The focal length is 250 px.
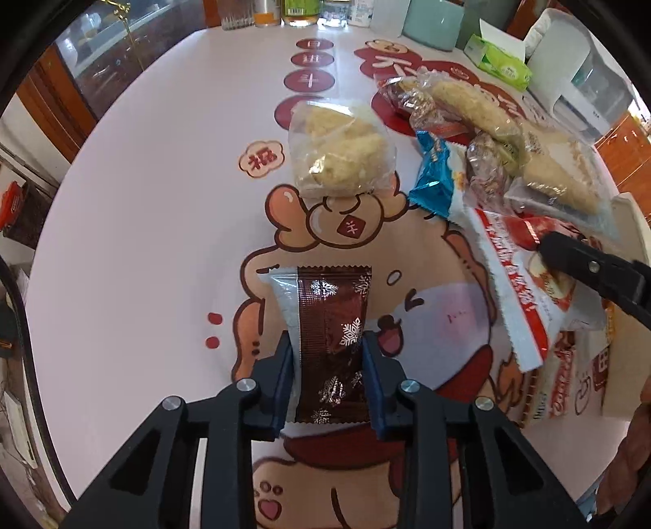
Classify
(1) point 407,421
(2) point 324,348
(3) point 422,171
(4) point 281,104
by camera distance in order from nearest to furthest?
1. (1) point 407,421
2. (2) point 324,348
3. (3) point 422,171
4. (4) point 281,104

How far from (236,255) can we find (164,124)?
17.0 cm

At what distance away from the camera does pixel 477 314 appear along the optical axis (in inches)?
5.27

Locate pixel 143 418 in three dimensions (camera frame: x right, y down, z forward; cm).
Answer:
(-10.6, 8.4, 10.0)

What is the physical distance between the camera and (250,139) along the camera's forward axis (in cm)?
16.3

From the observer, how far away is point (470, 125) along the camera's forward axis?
17.5cm

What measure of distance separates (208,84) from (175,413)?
0.964ft

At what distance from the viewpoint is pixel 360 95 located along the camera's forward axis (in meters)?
0.192

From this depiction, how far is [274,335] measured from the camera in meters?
0.123

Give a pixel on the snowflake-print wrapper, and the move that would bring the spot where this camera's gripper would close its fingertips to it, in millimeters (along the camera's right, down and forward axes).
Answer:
(331,342), offset (3, -6, -24)

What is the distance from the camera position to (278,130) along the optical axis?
0.167 meters

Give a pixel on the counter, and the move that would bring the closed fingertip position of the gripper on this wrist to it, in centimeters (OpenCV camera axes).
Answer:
(162, 212), offset (-10.8, -7.7, 0.9)

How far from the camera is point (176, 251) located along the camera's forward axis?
0.132 meters

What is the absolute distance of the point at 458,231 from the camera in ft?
0.496

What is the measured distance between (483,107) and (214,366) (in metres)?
0.281

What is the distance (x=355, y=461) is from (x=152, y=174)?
0.238 m

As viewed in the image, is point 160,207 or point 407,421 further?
point 160,207

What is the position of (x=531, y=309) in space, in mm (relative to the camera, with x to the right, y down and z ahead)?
(98, 16, 87)

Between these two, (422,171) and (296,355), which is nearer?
(296,355)
